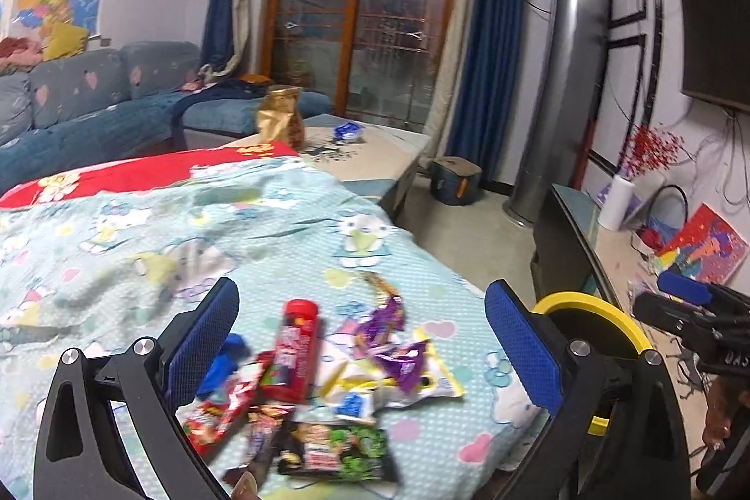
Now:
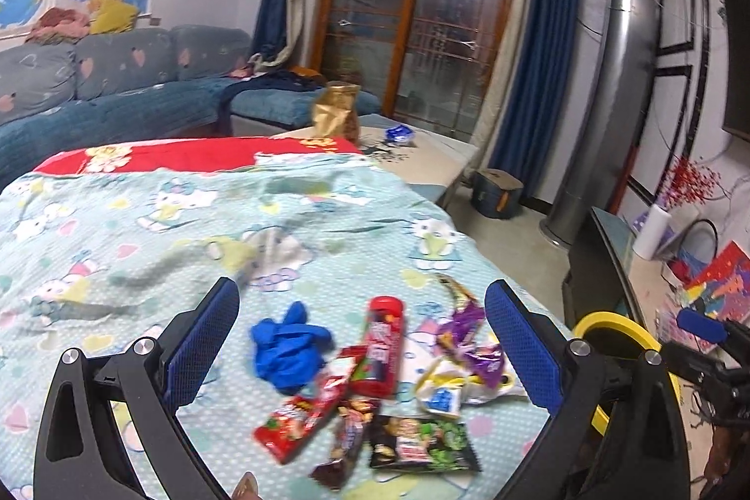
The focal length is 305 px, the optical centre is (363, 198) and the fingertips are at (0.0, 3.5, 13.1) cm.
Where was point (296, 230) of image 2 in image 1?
[219, 240]
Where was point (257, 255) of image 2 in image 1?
[179, 268]
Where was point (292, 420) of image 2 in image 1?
[202, 425]
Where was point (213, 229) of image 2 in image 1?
[143, 246]
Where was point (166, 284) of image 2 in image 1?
[102, 303]
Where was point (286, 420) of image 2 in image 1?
[196, 425]
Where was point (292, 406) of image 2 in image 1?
[201, 412]
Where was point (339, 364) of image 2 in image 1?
[249, 370]
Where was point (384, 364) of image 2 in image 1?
[291, 369]
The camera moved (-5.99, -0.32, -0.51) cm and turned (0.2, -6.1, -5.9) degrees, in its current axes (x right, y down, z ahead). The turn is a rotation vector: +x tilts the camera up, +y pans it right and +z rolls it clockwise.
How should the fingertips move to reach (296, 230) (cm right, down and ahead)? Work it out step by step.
Match in image 1: (219, 240)
Lens distortion: too large to triangulate
Estimated depth ≈ 34.9 cm
Right of the camera ≈ -7.8 cm
Down from the camera ≈ 3.8 cm
From the fingertips = (right, down, depth) - fingertips = (-7.8, 3.8, 34.9) - (0.0, 3.5, 13.1) = (-7.8, 0.3, 21.8) cm
Between the fingers? no
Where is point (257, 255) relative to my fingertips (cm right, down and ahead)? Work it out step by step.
Match in image 1: (179, 268)
Lens distortion: too large to triangulate
Estimated depth ≈ 29.5 cm
Right of the camera ≈ -10.8 cm
Down from the camera ≈ 5.9 cm
From the fingertips = (right, down, depth) - fingertips = (-10.8, 5.9, 29.5) - (0.0, 3.5, 13.1) = (-10.8, 2.4, 16.4) cm
Between the fingers? no
